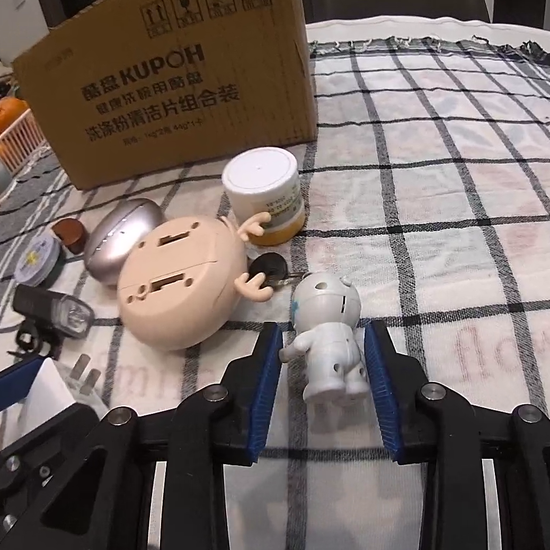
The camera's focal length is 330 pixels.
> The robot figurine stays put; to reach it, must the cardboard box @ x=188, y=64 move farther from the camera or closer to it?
closer
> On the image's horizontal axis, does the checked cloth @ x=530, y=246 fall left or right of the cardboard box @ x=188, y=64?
right
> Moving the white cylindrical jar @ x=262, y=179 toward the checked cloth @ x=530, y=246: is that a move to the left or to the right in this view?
right
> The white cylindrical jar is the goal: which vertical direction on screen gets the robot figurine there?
up
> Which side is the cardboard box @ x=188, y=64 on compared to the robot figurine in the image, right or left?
left
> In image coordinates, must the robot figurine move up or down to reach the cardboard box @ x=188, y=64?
up
